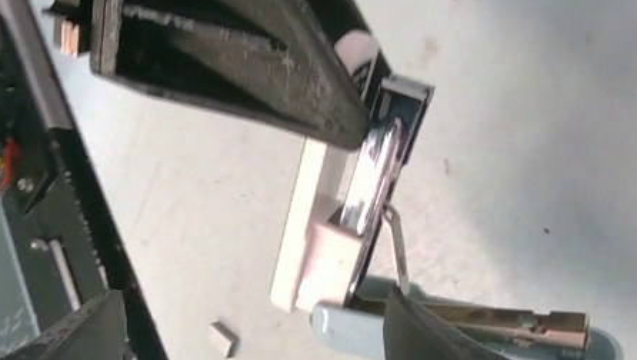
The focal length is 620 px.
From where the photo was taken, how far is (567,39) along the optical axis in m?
0.26

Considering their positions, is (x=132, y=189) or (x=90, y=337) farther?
(x=132, y=189)

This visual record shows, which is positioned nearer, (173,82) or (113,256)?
(173,82)

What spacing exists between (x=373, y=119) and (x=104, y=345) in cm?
11.1

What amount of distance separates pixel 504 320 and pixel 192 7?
0.14 metres

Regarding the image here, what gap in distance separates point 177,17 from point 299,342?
0.706ft

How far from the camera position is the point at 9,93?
0.55 m

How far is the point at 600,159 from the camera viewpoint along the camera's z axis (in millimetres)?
253

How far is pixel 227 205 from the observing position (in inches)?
15.16

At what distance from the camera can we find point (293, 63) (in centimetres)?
18.2

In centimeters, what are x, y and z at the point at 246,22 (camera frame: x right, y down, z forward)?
(-2.1, -4.6, 18.2)

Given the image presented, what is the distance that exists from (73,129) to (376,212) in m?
0.41

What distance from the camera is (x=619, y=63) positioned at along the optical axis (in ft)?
0.82

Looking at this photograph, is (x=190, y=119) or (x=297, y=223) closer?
(x=297, y=223)

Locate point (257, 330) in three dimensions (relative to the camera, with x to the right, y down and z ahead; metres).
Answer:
(-0.037, 0.091, 0.363)

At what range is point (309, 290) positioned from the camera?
21.9 cm

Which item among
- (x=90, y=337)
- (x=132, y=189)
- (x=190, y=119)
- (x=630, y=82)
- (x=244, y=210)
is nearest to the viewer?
(x=90, y=337)

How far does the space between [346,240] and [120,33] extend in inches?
3.80

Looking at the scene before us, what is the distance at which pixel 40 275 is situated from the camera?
529mm

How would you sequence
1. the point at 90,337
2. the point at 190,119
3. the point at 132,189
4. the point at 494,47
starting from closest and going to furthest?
the point at 90,337 → the point at 494,47 → the point at 190,119 → the point at 132,189

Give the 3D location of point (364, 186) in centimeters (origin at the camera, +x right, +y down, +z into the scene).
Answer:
(1.4, 0.2, 20.2)

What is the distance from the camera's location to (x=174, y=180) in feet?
1.38

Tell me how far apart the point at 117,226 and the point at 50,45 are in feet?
0.64
